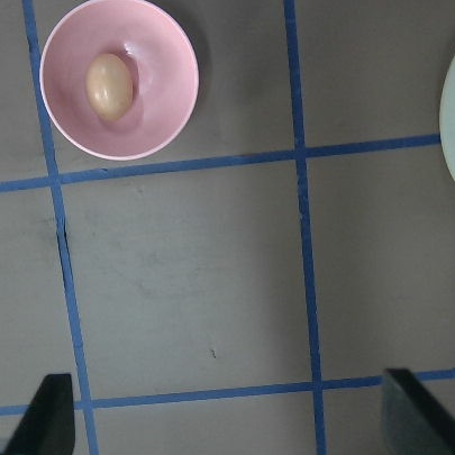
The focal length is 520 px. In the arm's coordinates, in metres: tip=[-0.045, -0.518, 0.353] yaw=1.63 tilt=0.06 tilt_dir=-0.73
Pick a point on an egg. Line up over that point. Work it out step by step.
Egg: pixel (109, 84)
Spot straight below the gripper: (210, 204)
Offset right in the image: about -0.090 m
Offset up in the image: about 0.115 m
Image right, in the arm's axes = (cos(yaw), sin(yaw)) = (cos(1.63), sin(1.63)) = (-0.059, 0.998)
Image up, in the arm's axes = (-sin(yaw), cos(yaw)) = (-0.998, -0.059)
Move = offset right * image right + offset up * image up = -0.090 * (-0.059, 0.998) + 0.115 * (-0.998, -0.059) = (-0.109, -0.097) m
Target = tip + move = (-0.045, -0.518) + (-0.109, -0.097) = (-0.154, -0.615) m
Length of the move = sqrt((-0.109)^2 + (-0.097)^2) = 0.146 m
Lined up before moving (within 0.02 m)? 0.146 >= 0.02, so no
